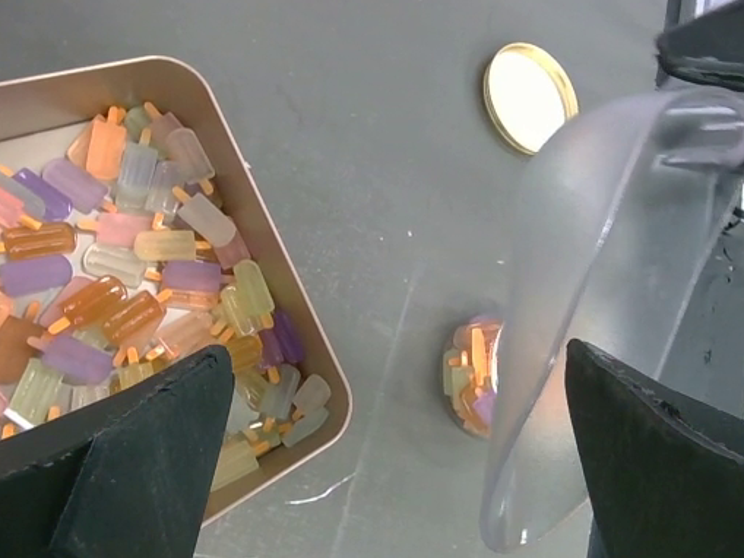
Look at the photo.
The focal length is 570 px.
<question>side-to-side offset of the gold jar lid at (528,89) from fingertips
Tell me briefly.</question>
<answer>Estimate: 97 mm to the right.</answer>
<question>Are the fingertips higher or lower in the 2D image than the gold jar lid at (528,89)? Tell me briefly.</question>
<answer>In the 2D image, the fingertips appear lower than the gold jar lid at (528,89).</answer>
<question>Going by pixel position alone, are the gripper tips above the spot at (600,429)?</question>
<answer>Yes.</answer>
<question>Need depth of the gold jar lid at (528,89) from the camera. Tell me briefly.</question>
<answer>Looks like 423 mm.</answer>
